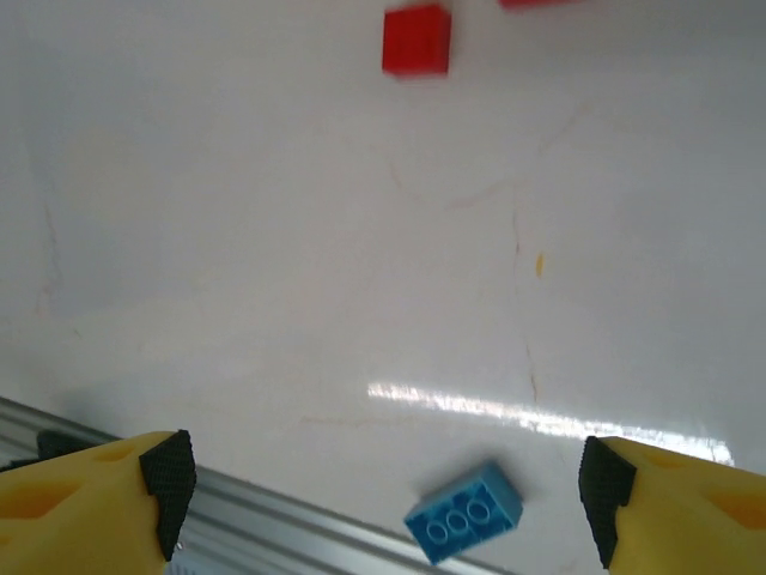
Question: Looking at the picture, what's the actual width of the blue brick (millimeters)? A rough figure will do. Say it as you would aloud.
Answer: thirty-four millimetres

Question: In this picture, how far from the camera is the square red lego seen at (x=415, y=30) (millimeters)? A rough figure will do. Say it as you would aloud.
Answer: two hundred forty-four millimetres

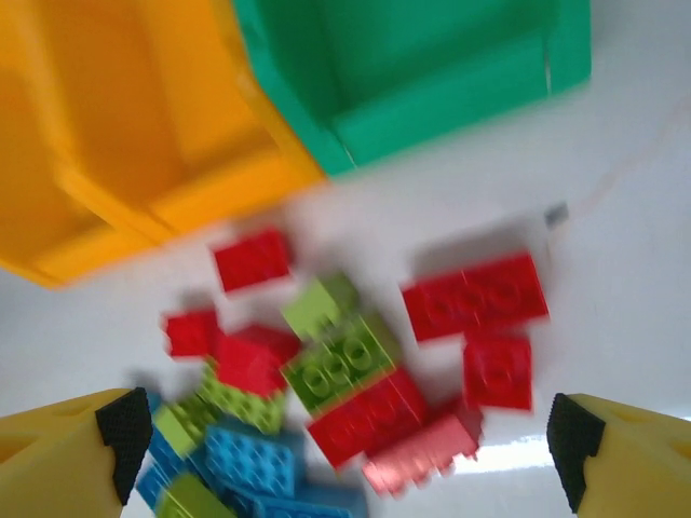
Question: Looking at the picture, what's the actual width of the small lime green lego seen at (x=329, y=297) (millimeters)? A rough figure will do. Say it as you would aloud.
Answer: twenty-five millimetres

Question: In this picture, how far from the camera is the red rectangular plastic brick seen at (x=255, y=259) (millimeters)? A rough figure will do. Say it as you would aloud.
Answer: two hundred forty-eight millimetres

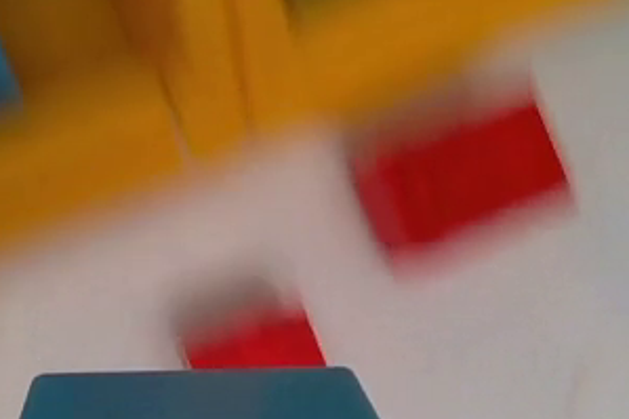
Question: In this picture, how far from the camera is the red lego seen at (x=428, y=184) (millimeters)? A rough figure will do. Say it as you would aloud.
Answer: two hundred ten millimetres

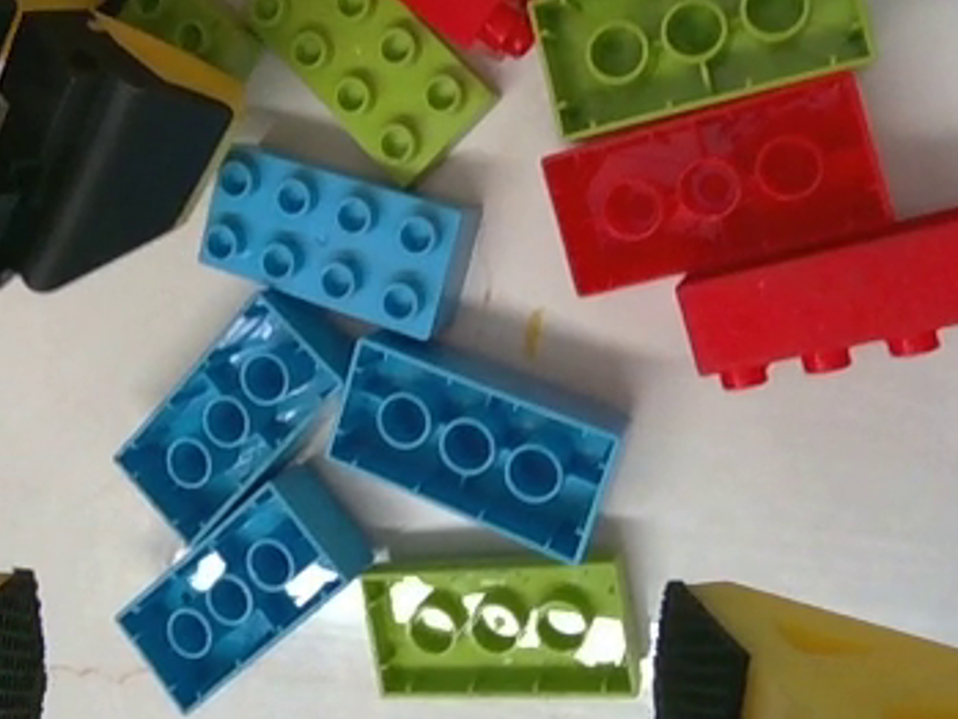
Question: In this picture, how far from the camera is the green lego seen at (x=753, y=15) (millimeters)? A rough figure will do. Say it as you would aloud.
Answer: two hundred twenty-two millimetres

